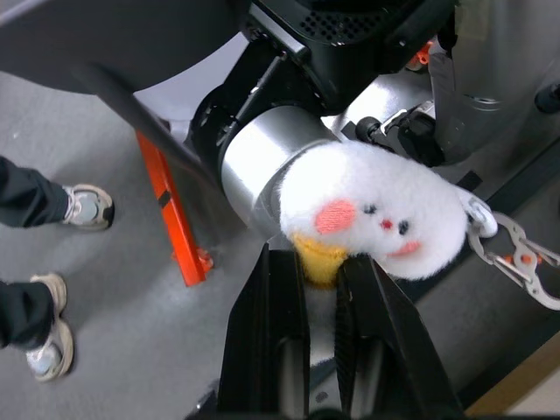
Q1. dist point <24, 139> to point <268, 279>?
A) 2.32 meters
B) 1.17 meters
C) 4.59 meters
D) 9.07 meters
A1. B)

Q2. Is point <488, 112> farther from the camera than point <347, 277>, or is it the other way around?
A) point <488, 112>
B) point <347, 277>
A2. A)

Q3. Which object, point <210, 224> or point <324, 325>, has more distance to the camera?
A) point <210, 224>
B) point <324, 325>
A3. A)

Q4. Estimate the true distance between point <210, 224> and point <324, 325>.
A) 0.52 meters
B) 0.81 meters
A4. B)

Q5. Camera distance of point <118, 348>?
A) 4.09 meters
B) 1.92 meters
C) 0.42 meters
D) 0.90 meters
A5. D)

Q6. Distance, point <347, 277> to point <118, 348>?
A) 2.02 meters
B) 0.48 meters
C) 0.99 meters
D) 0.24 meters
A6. C)

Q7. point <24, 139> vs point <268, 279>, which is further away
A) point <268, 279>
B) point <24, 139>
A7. B)

